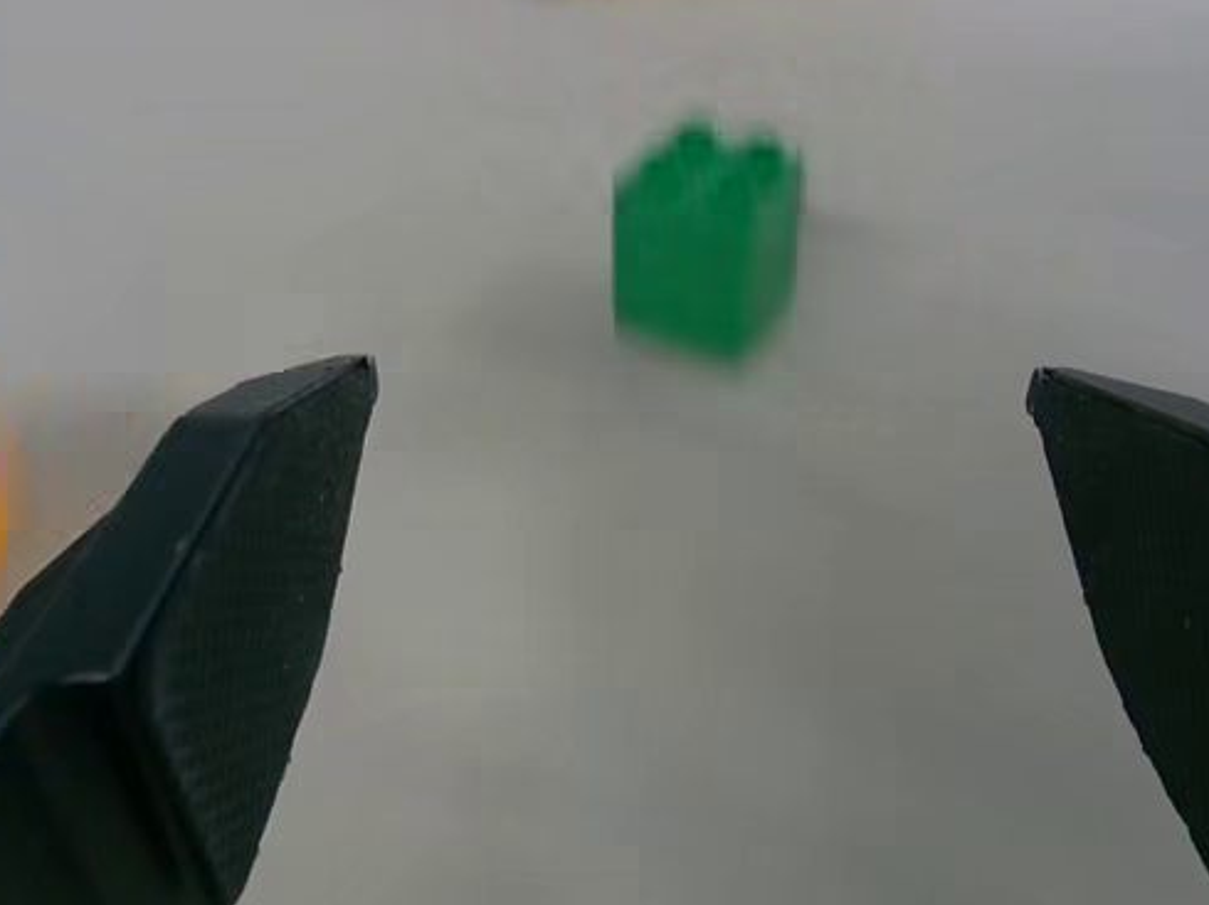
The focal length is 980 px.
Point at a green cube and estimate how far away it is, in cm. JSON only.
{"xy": [706, 215], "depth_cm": 19.4}
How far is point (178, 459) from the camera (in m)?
0.070
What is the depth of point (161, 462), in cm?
7.0
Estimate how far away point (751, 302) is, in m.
0.204
